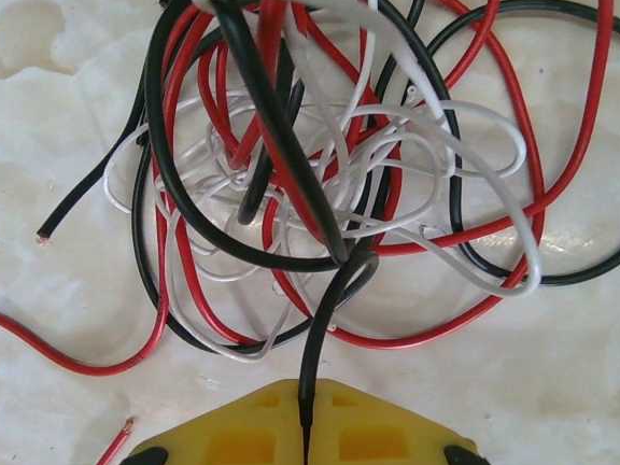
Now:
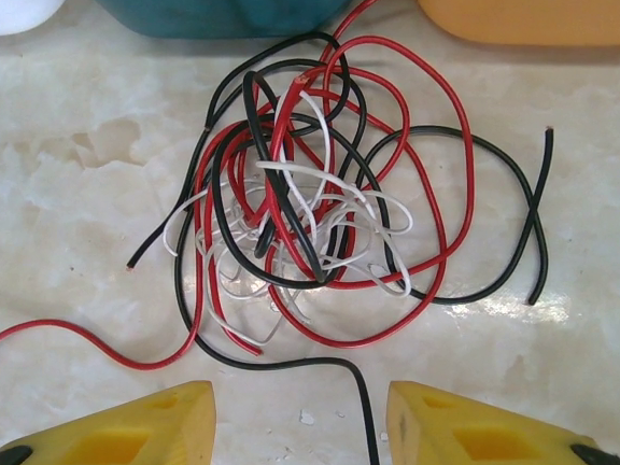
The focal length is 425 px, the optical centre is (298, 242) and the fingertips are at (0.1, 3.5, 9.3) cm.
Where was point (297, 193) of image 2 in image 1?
[317, 111]
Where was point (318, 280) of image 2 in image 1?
[338, 258]
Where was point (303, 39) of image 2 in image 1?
out of view
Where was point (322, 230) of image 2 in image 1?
[354, 172]
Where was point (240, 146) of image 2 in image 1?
[217, 35]
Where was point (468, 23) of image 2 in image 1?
out of view
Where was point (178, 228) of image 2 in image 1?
[130, 170]
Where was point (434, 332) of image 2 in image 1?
[517, 325]
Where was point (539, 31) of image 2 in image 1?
out of view
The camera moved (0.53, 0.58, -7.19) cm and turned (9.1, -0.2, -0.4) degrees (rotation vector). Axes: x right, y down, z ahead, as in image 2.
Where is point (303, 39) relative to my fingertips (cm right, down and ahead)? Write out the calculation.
In image 1: out of view, so can't triangulate
Depth ≈ 21.8 cm
Right of the camera = (x - centre x) * depth / focal length = (303 - 298) * 21.8 / 425 = 0.3 cm
Down from the camera = (y - centre y) * depth / focal length = (39 - 242) * 21.8 / 425 = -10.4 cm
From the fingertips = (right, down, depth) - fingertips = (0.3, -10.4, 21.8) - (0.1, 3.5, 9.3) = (0.2, -13.9, 12.5) cm
Would the fingertips close on that exact spot? no
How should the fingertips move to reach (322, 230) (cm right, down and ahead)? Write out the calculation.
In image 1: (354, 172)
Lens distortion: small
Corrected for the turn = (354, 172) rotated by (-9.1, 0.2, 0.4) degrees = (355, 240)
Disparity in x = 355 - 322 = 33 px
Pixels from centre = 355 - 298 = 57 px
Depth = (focal length * move right - pixels from centre * move ahead) / disparity = (425 * 0.53 - 57 * (-7.19)) / 33 = (225.25 - (-409.83)) / 33 = 635.08 / 33 = 19.2 cm
Right of the camera = (x - centre x) * depth / focal length = (322 - 298) * 19.2 / 425 = 1.1 cm
Down from the camera = (y - centre y) * depth / focal length = (230 - 242) * 19.2 / 425 = -0.5 cm
From the fingertips = (right, down, depth) - fingertips = (1.1, -0.5, 19.2) - (0.1, 3.5, 9.3) = (1.0, -4.0, 9.9) cm
Would the fingertips close on that exact spot? no
